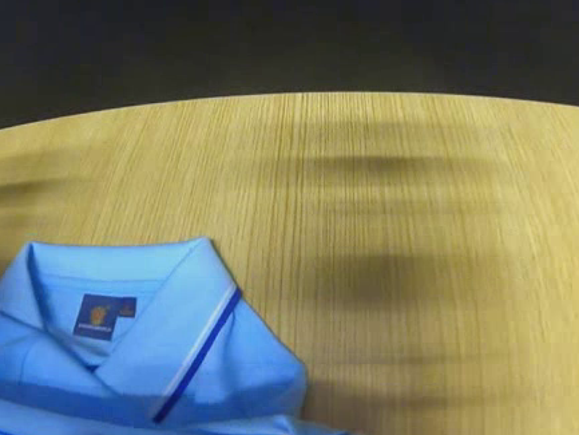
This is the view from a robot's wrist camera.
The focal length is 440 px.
Point (x=506, y=213) or point (x=165, y=99): which one is nearer the camera?
Answer:
point (x=506, y=213)
Where along the depth axis is point (x=297, y=34), counting from the camera, in centimetres? Round it. Digits only.
Answer:
27
Please verify whether the lens is less than 9 centimetres from point (x=43, y=325). Return a boolean.
Answer:
false
What's the straight distance from point (x=165, y=99) over to point (x=297, y=34), in centimetres? Round it. Digits only.
Answer:
14
Tell me how far into the scene point (x=27, y=214) sits, measured from the camera. Answer in centimetres. Round it. Digits only.
Answer:
30
